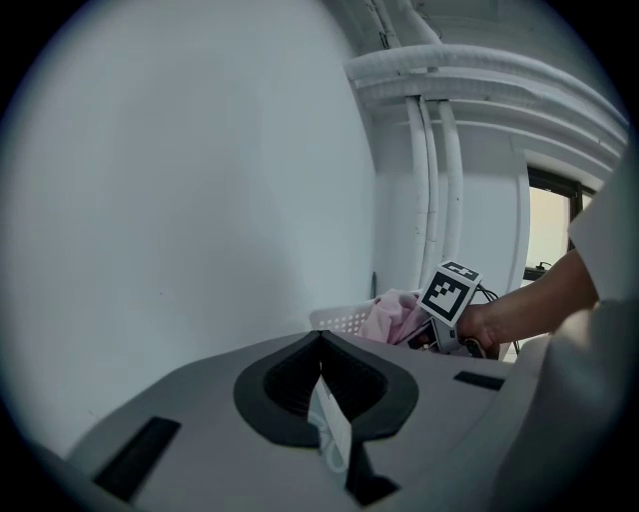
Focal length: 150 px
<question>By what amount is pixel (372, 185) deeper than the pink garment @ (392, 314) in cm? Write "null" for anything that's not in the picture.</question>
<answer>67.0 centimetres.</answer>
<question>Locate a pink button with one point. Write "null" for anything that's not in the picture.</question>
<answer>null</answer>
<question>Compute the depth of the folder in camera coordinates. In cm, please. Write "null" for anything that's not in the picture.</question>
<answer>null</answer>
